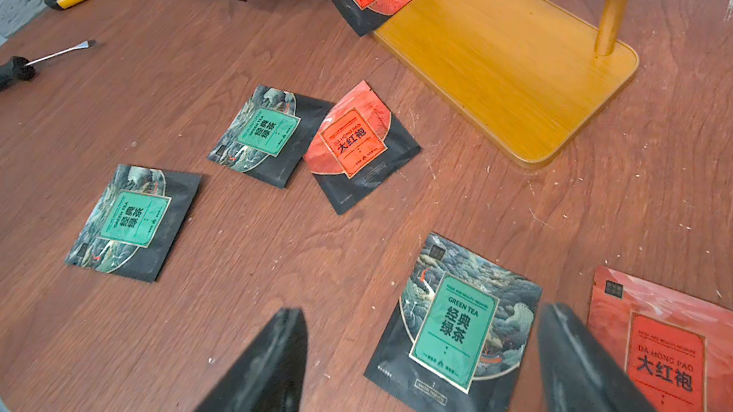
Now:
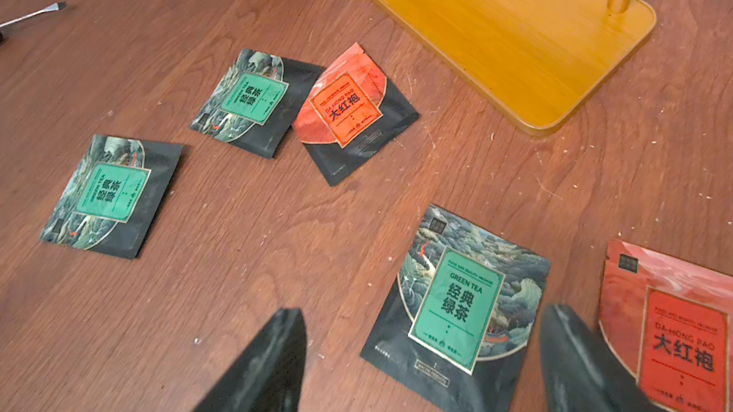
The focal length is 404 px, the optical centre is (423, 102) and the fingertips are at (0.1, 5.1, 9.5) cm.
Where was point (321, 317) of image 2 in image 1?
[327, 338]
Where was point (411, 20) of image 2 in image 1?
[414, 60]
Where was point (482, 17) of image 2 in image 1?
[480, 58]
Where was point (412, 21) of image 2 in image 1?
[415, 61]
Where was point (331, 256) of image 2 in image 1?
[337, 280]
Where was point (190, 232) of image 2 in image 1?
[206, 257]
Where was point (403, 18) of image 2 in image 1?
[407, 58]
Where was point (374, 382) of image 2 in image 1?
[376, 400]
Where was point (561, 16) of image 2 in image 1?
[552, 58]
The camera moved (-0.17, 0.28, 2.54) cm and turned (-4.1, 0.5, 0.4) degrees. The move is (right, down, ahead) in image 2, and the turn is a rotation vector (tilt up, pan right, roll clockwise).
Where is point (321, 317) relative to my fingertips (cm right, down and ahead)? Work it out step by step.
Same point in image 1: (327, 338)
Lens distortion: small, but non-square pixels can throw off triangulation
Depth by eye ≈ 24.0 cm
Right of the camera ≈ -6.1 cm
Down from the camera ≈ 12.0 cm
From the fingertips = (right, down, depth) - fingertips = (-6.1, 12.0, 24.0) - (0.1, 5.1, 9.5) = (-6.2, 6.9, 14.5) cm
Would the fingertips close on that exact spot? no
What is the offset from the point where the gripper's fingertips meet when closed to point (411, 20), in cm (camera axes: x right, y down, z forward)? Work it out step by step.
Same point in image 1: (414, 60)
Lens distortion: small, but non-square pixels can throw off triangulation
Depth by eye ≈ 33.6 cm
Right of the camera ≈ -1.0 cm
Down from the camera ≈ -6.4 cm
From the fingertips = (right, down, depth) - fingertips = (-1.0, -6.4, 33.6) - (0.1, 5.1, 9.5) = (-1.1, -11.5, 24.1) cm
Would the fingertips close on that exact spot? no
